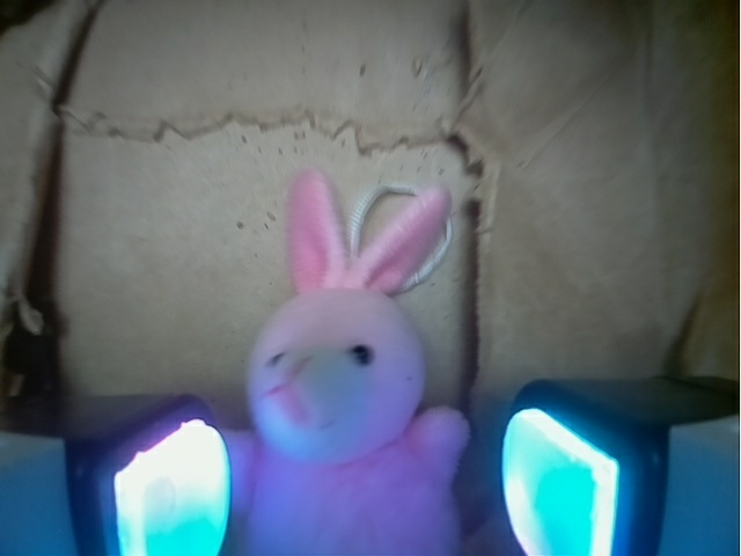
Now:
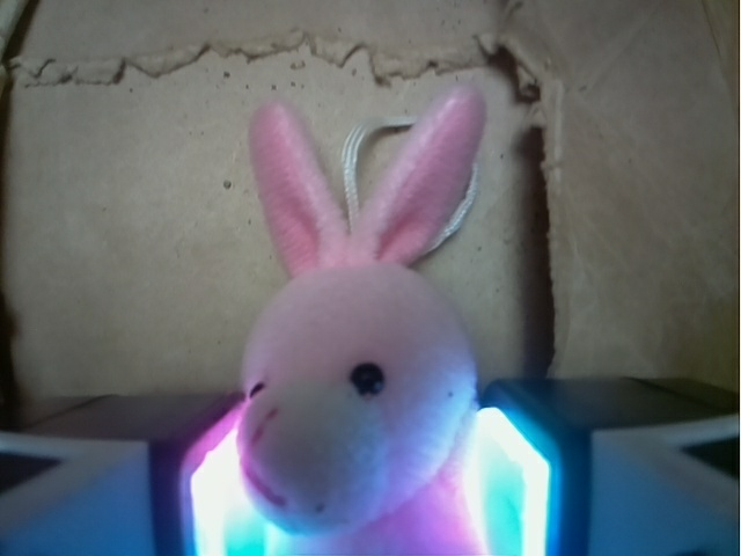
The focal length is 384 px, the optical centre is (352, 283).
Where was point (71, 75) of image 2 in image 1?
[119, 131]
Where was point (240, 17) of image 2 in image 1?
[256, 94]
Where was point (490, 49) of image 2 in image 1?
[448, 133]
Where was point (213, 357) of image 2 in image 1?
[222, 358]
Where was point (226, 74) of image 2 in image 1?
[243, 139]
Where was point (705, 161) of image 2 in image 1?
[621, 223]
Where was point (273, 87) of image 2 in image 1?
[280, 151]
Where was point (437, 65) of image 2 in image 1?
[407, 141]
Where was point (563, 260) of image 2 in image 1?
[490, 299]
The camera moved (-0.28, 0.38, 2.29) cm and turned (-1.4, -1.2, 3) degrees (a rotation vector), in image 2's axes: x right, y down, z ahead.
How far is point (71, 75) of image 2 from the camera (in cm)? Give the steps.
Match in image 1: (119, 131)
Lens distortion: too large to triangulate
Depth by eye ≈ 7.3 cm
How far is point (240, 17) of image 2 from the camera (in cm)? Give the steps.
Match in image 1: (256, 94)
Lens distortion: too large to triangulate
Depth by eye ≈ 7.5 cm
